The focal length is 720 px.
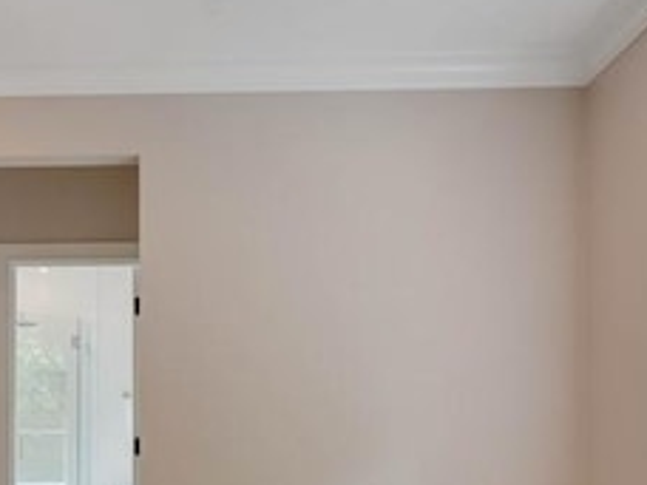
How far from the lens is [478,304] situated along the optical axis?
3039 mm

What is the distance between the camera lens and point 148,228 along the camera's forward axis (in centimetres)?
294

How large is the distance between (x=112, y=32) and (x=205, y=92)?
453 mm

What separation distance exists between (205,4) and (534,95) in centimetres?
139

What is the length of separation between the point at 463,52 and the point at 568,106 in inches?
19.1

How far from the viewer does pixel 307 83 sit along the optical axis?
3109mm

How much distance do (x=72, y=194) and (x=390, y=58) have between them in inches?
70.0

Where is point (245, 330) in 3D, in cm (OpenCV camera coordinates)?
(-33, 37, 289)

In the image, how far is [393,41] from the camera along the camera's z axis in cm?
300

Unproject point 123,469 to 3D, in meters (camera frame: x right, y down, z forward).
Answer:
(-1.84, 2.07, 6.16)

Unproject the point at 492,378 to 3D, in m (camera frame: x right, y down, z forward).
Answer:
(0.65, 0.57, 2.98)

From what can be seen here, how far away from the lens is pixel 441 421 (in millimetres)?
2911

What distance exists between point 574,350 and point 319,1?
164 centimetres

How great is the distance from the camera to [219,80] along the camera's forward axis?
121 inches

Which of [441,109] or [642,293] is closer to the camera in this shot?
[642,293]

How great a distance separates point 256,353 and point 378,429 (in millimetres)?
578

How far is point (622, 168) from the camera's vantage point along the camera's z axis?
114 inches

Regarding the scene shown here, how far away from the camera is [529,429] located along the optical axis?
2.94 m

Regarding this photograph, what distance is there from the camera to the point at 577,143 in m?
3.21
